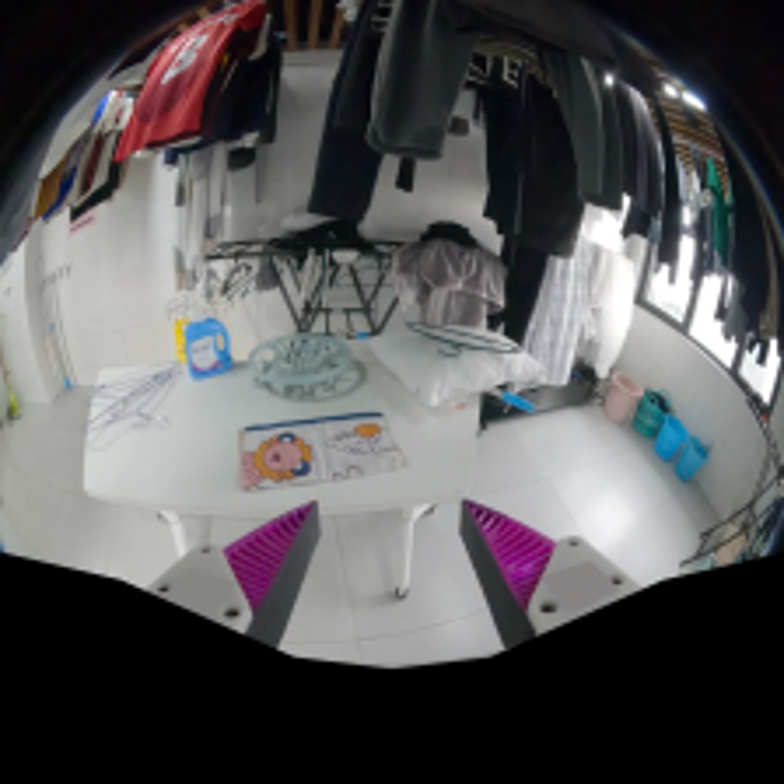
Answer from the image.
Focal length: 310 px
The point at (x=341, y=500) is 0 cm above the table.
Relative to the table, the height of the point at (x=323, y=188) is 54 cm.
